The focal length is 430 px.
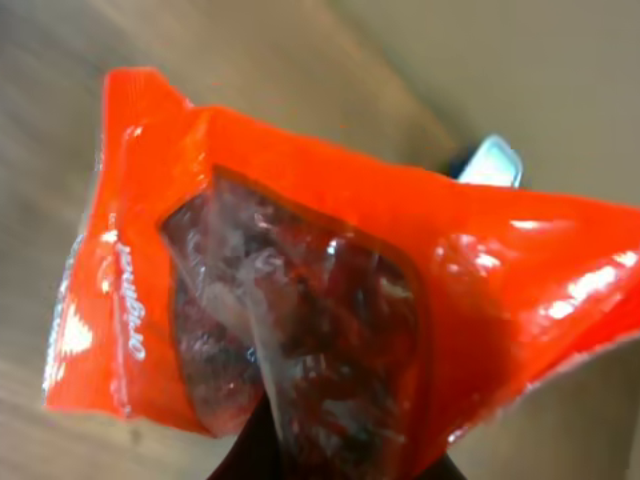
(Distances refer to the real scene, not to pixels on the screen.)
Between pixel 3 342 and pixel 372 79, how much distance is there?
48.3cm

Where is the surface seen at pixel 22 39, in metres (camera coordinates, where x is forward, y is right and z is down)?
(0.374, -0.250, -0.169)

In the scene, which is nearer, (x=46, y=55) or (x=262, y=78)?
(x=46, y=55)

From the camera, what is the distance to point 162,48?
0.431 metres

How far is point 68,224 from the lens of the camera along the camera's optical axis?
0.386m

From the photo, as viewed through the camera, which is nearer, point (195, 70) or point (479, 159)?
point (195, 70)

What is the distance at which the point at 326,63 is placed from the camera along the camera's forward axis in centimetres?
52.8

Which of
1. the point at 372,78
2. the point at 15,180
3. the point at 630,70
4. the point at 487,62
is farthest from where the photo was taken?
the point at 372,78

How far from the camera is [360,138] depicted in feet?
1.801

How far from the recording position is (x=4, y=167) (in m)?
0.364

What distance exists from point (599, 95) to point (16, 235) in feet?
1.978

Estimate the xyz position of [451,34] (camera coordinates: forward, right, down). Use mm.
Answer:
(503, 155, -243)

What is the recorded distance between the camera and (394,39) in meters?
0.553

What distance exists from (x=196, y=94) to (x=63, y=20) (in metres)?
0.124

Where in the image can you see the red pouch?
[314,307]

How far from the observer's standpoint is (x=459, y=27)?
0.489 metres

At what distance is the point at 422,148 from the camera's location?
1.979 feet

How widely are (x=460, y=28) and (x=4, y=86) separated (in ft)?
1.494
